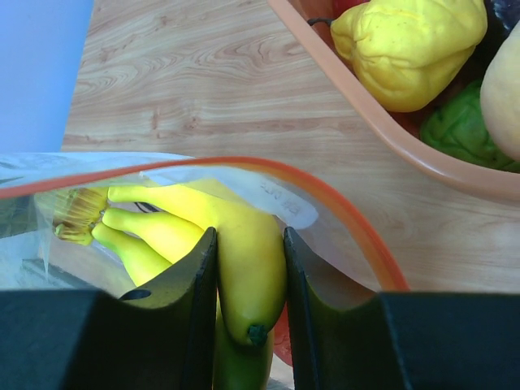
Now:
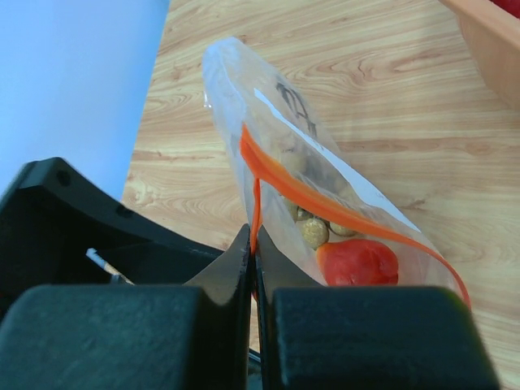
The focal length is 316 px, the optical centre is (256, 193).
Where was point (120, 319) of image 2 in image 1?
on the gripper
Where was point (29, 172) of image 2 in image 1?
moved
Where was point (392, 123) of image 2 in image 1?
[283, 103]
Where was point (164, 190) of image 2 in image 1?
hidden
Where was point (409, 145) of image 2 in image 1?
[295, 125]
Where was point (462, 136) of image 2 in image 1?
[336, 115]
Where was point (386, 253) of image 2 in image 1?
hidden
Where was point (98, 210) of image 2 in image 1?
moved
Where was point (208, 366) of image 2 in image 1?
on the gripper
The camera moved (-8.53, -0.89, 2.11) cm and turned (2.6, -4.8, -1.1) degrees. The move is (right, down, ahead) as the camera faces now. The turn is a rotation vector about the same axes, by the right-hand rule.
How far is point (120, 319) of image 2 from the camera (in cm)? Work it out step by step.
Match in image 1: it moves with the camera, so can't triangulate
Depth by eye ≈ 3.2 cm
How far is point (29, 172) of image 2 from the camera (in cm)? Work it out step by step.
Match in image 1: it moved, so can't triangulate
Depth by eye ≈ 14.2 cm
